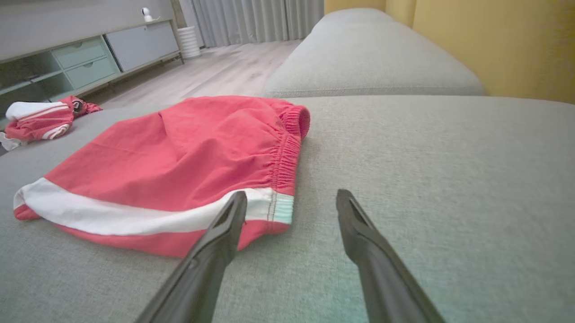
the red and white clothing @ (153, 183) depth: 18.2 cm.
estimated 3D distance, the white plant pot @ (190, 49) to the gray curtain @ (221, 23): 88.5 cm.
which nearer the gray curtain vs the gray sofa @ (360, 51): The gray sofa.
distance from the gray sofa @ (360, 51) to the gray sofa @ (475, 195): 61.7 cm.
